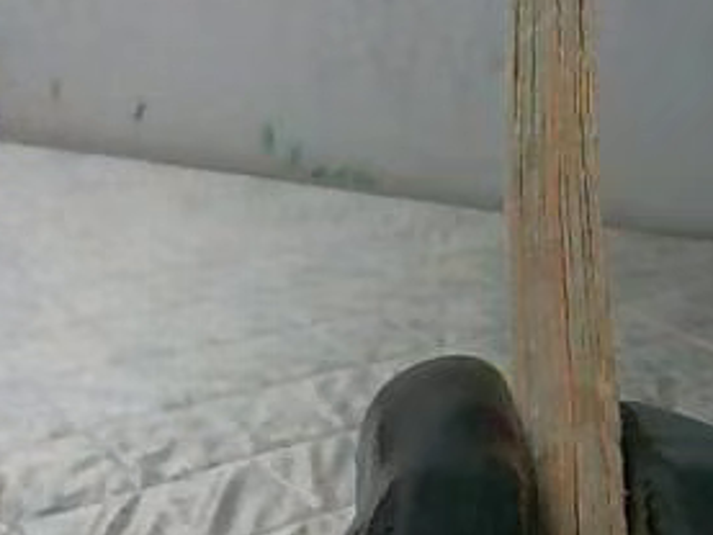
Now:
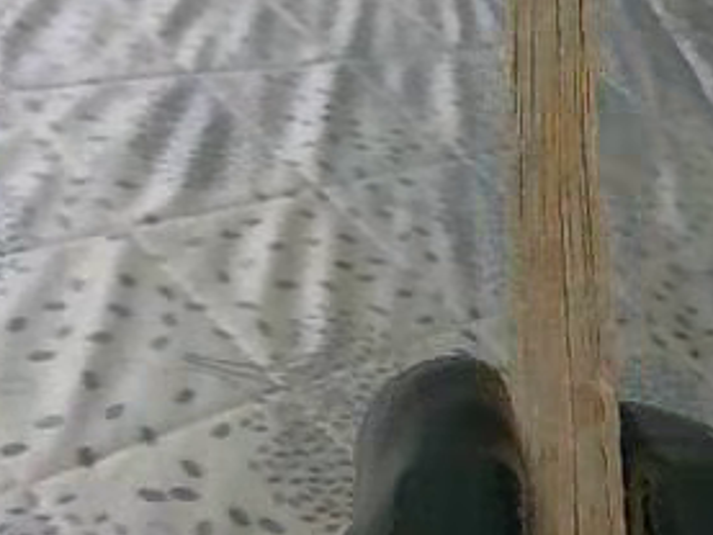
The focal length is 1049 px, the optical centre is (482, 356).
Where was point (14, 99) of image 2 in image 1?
out of view
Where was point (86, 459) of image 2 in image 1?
out of view
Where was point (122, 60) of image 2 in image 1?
out of view
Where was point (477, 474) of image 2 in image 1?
on the gripper
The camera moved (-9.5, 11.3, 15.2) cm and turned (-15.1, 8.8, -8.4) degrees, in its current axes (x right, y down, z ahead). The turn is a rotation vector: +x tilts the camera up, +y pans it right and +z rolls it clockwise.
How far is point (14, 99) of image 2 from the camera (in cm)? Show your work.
Same point in image 1: out of view, so can't triangulate
Depth by eye ≈ 45.9 cm
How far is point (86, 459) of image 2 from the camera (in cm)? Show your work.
Same point in image 1: out of view, so can't triangulate
Depth by eye ≈ 33.4 cm
